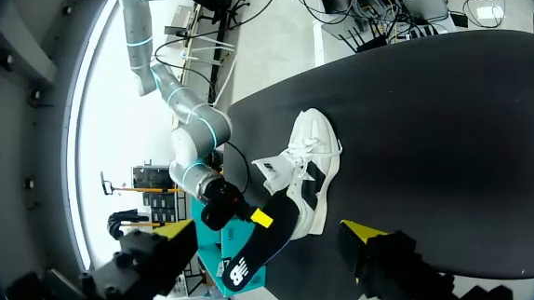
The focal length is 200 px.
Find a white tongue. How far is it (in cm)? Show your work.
Pixel: (275, 168)
Opposite edges: (269, 158), (285, 187)
Size in pixels = √((285 - 269)² + (187 - 158)²) = 33 px
Real size ≈ 6.2 cm
Depth = focal length × real size / size in pixels = 200 × 6.2 / 33 = 37.6 cm
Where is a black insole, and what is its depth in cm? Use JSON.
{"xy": [265, 242], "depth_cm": 35.0}
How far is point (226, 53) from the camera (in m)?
3.160
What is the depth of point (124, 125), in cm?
253.7
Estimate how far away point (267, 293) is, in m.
1.905
